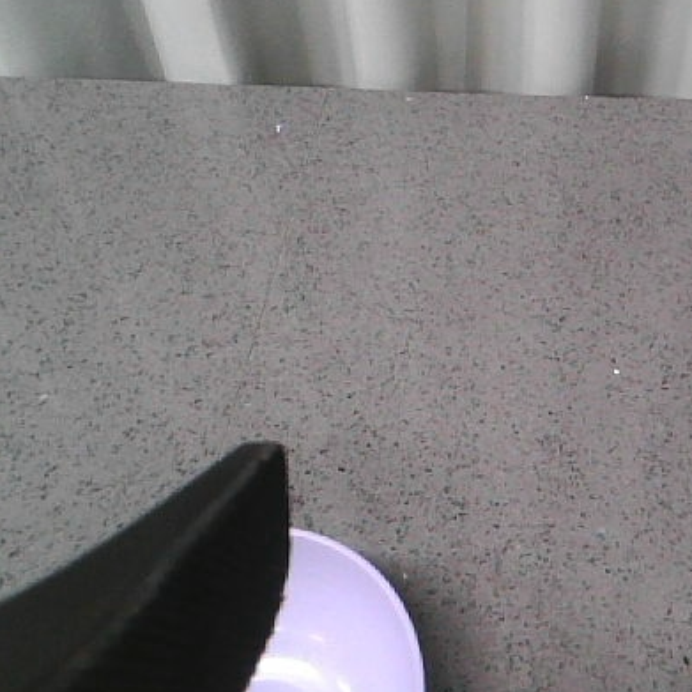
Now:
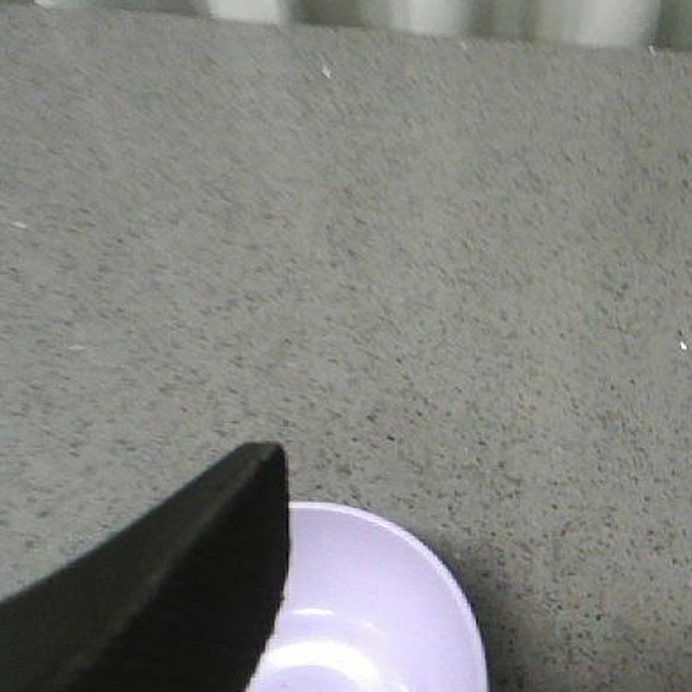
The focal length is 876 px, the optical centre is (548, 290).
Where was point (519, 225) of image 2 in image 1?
[463, 266]
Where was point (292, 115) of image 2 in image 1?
[247, 171]
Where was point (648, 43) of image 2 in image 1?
[584, 92]
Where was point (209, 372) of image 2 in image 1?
[169, 415]
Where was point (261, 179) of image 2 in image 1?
[217, 232]
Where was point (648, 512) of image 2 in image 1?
[584, 527]
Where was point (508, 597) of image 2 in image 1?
[452, 611]
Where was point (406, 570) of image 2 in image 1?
[351, 587]
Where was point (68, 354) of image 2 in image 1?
[34, 404]
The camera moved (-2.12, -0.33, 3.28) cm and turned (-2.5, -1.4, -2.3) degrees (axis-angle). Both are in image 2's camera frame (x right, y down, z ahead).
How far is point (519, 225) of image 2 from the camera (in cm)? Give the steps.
In image 1: (463, 266)
Lens distortion: small
With the camera's turn undone = (463, 266) rotated by (2.5, 1.4, 2.3) degrees = (486, 225)
Disparity in x = 486 - 519 = -33 px
Pixels from centre = 486 - 548 = -62 px
Depth = (focal length × move right - pixels from centre × move ahead) / disparity = (876 × (-2.12) - (-62) × 3.28) / (-33) = (-1857.12 - (-203.36)) / (-33) = -1653.76 / (-33) = 50.1 cm
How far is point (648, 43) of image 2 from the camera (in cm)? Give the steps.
In image 1: (584, 92)
Lens distortion: small
With the camera's turn undone = (584, 92) rotated by (2.5, 1.4, 2.3) degrees = (615, 53)
Disparity in x = 615 - 648 = -33 px
Pixels from centre = 615 - 548 = 67 px
Depth = (focal length × move right - pixels from centre × move ahead) / disparity = (876 × (-2.12) - 67 × 3.28) / (-33) = (-1857.12 - 219.76) / (-33) = -2076.88 / (-33) = 62.9 cm
